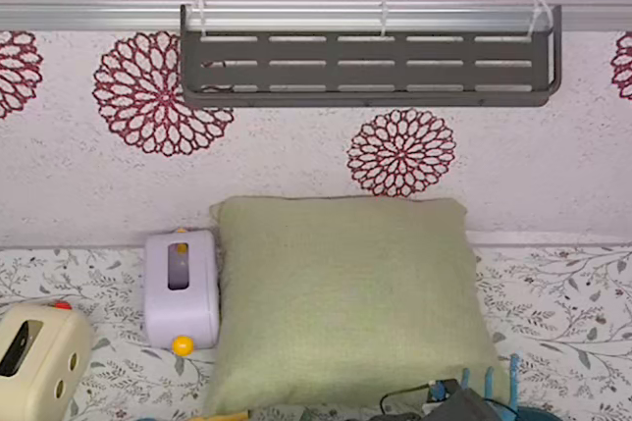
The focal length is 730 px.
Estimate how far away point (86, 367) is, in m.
1.085
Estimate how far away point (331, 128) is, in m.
1.118
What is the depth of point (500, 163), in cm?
116.7
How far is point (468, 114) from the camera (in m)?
1.104
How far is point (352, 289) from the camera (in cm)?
100.6
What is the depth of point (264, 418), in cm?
103.3
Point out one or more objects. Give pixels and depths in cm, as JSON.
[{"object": "cream tissue box", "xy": [28, 375], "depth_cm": 95.9}, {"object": "lilac tissue box", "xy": [182, 263], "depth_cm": 108.5}]
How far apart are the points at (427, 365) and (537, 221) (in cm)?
44.7
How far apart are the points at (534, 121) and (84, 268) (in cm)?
75.5
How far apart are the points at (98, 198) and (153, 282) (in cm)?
23.5
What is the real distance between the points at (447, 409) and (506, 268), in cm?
66.9
